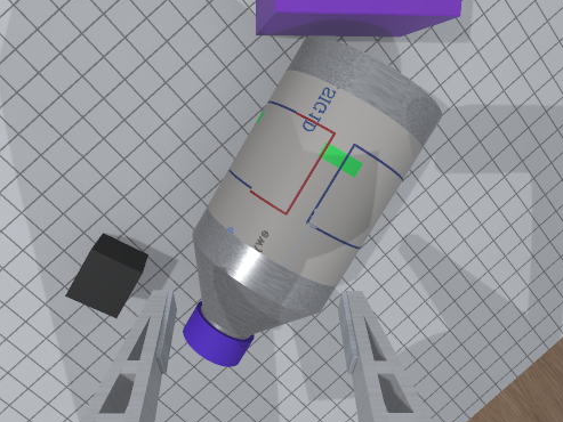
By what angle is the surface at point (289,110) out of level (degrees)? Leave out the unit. 56
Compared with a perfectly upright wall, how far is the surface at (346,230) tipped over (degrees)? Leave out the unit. 67
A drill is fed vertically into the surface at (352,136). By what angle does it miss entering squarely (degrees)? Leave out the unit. 10
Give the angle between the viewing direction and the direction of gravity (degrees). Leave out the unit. 18
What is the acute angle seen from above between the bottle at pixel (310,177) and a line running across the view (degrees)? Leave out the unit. 59
